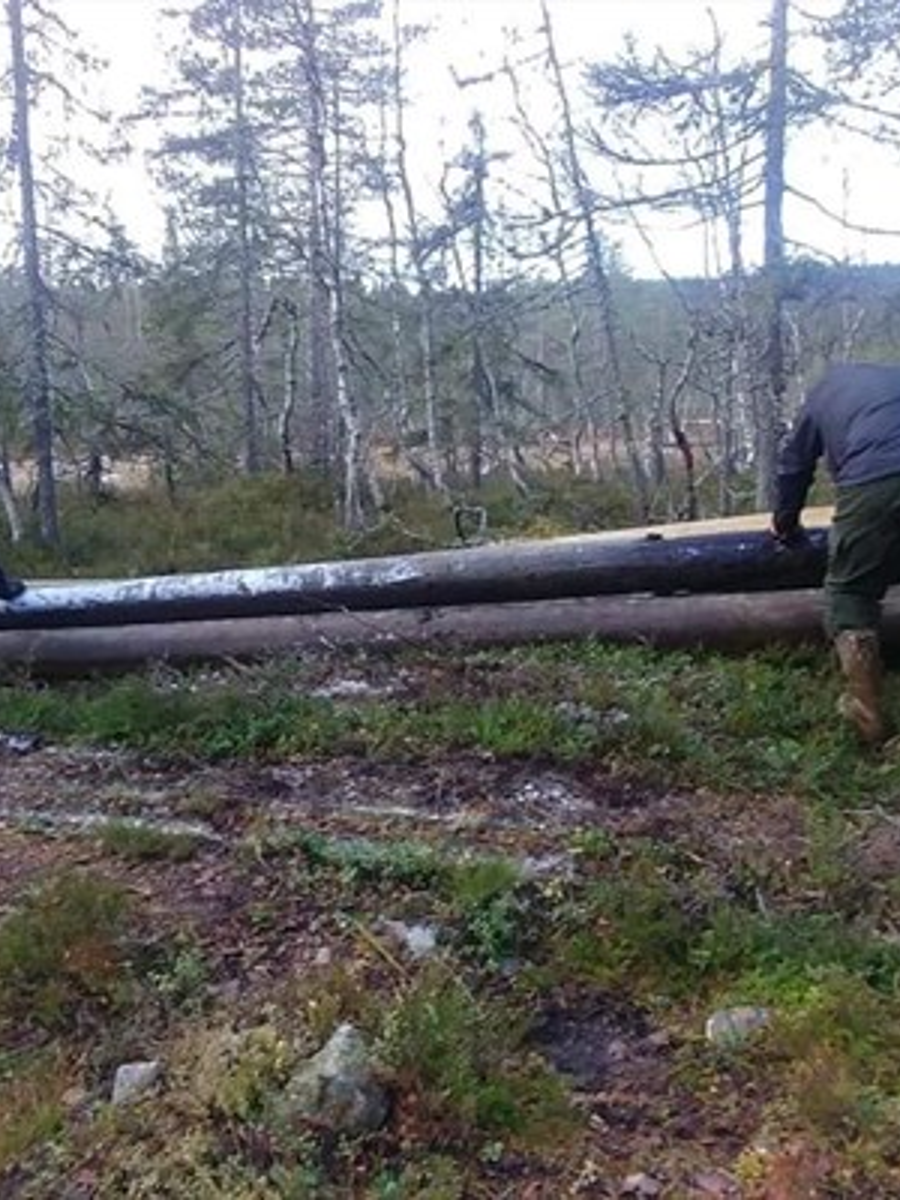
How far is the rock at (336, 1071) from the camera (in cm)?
305.8
